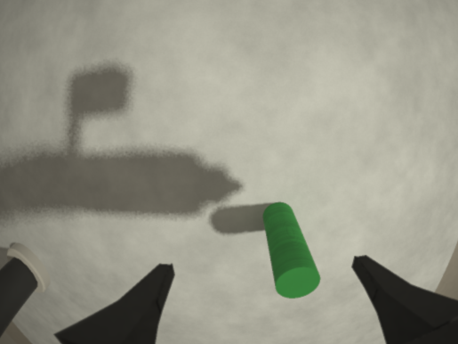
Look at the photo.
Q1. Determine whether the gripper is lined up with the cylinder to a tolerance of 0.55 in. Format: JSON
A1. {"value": false}

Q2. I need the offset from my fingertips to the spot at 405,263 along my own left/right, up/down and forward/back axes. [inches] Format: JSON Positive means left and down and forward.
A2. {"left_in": -8.3, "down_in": 4.7, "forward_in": 4.6}

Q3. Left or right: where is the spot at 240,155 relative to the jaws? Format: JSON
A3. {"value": "left"}

